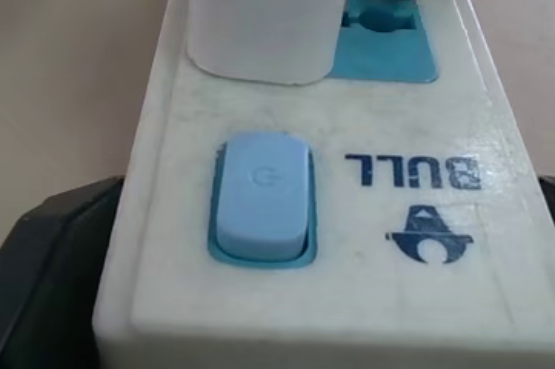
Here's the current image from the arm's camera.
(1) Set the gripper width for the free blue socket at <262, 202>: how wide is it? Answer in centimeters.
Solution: My estimate is 1.1 cm.
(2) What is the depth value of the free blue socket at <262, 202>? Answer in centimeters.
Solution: 7.4 cm.
